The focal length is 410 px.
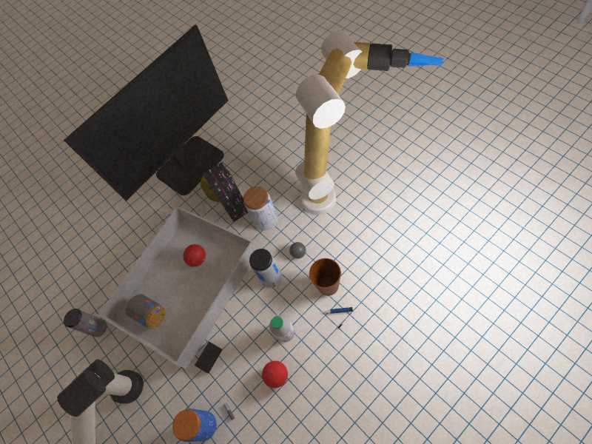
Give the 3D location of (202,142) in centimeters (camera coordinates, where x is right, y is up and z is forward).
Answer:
(-34.8, 29.5, 152.7)

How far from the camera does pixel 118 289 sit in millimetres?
1225

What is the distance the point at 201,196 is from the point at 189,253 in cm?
25.7

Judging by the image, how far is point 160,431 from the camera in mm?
1095

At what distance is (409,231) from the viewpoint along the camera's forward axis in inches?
49.11

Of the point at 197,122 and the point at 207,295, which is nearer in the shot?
the point at 207,295

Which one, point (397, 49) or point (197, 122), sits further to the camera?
point (197, 122)

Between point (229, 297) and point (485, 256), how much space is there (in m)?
0.753

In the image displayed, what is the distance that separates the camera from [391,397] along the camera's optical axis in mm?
1047

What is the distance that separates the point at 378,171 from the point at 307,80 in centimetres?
49.7

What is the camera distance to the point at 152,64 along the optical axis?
1.154 m

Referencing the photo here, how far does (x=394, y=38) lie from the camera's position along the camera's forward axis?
5.367ft

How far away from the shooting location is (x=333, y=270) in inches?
46.10

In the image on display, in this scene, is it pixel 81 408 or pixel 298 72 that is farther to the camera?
pixel 298 72

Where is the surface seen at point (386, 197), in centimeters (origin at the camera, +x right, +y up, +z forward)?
(28.9, 7.7, 131.2)

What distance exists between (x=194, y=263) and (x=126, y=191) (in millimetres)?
331

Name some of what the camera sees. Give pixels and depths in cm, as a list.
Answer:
- can (85, 323): 115.8 cm
- bottle (282, 328): 106.9 cm
- jar (260, 208): 120.6 cm

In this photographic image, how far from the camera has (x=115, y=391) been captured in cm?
106.5
